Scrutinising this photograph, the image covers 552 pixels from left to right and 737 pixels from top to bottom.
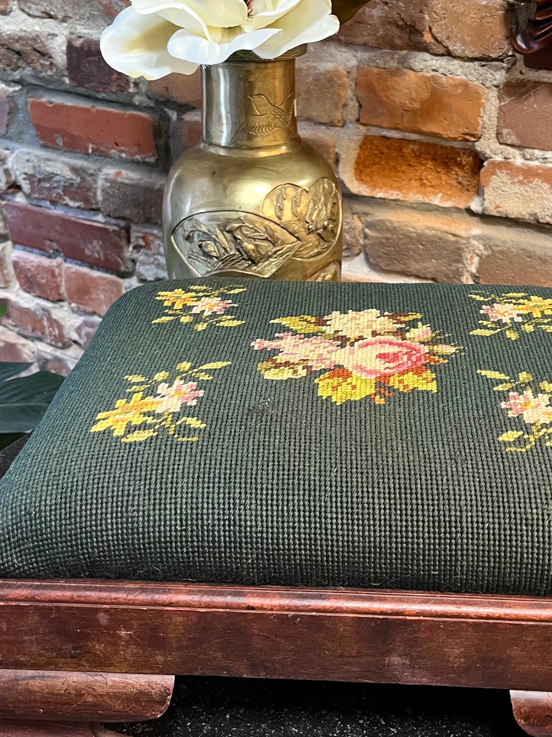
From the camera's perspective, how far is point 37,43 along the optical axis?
1.12 m

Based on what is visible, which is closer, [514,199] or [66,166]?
[514,199]

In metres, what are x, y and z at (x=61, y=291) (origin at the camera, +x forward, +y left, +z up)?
(1.28, 0.31, 0.11)

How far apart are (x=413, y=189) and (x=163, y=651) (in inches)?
24.2

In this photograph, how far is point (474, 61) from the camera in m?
0.87

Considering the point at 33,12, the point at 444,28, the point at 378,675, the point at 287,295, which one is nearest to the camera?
the point at 378,675

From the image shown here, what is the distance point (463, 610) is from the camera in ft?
1.51

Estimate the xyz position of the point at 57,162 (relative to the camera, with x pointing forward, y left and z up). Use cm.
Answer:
(118, 29, 27)

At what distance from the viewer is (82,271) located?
1238 millimetres

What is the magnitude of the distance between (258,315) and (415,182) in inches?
14.8

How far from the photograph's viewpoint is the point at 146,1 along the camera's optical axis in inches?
26.1

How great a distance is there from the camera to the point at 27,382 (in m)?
0.98

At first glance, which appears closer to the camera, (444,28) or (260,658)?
(260,658)

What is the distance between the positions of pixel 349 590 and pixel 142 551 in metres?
0.11

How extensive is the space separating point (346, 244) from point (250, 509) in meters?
0.60

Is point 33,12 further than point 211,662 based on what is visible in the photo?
Yes

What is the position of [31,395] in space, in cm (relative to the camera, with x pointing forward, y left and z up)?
(96, 26, -3)

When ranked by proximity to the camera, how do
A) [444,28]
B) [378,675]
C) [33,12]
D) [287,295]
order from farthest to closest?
[33,12] → [444,28] → [287,295] → [378,675]

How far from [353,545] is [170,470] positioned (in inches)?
4.3

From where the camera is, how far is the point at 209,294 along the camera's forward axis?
0.69m

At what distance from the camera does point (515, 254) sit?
36.7 inches

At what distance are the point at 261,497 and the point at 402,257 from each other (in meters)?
0.58

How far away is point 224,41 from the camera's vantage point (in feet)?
2.24
